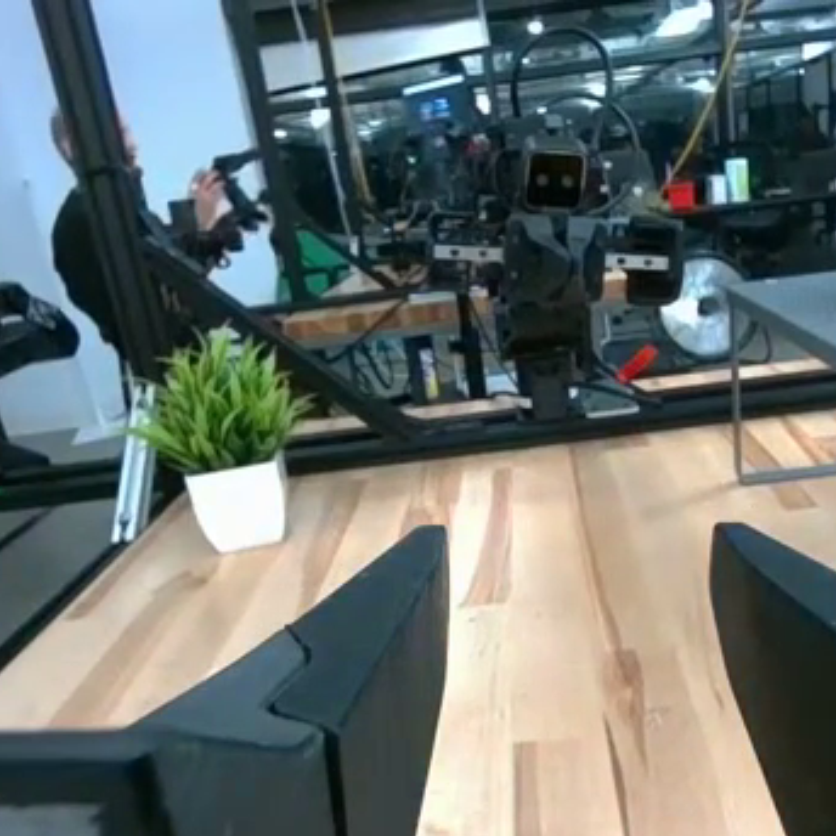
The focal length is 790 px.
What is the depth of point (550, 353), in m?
0.736
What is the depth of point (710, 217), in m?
4.341
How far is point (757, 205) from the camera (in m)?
4.252
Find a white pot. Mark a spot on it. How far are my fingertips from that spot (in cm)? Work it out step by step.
Where the fingertips would meet: at (599, 567), depth ≈ 10.9 cm
White pot: at (239, 496), depth ≈ 59.4 cm
Ahead = object depth − fingertip depth = 59.4 − 10.9 = 48.5 cm
Right of the fingertips ≈ -22.4 cm
Down from the fingertips ≈ 3.0 cm
Distance = √(ahead² + right² + down²) = √(48.5² + (-22.4)² + 3.0²) = 53.5 cm
